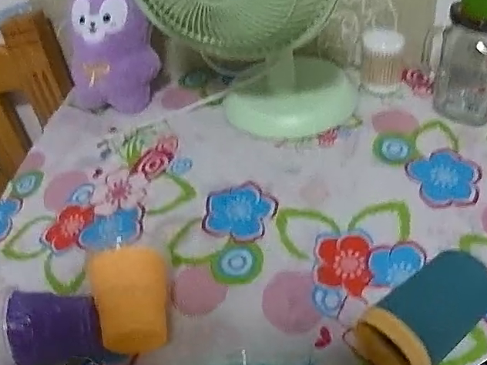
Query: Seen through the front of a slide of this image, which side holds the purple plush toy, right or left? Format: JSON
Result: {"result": "left"}
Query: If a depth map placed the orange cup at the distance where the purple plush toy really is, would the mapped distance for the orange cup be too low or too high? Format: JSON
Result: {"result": "too high"}
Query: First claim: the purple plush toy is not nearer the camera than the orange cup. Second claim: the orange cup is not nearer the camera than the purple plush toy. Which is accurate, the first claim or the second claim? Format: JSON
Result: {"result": "the first claim"}
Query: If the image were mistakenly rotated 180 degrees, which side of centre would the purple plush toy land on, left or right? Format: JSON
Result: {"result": "right"}
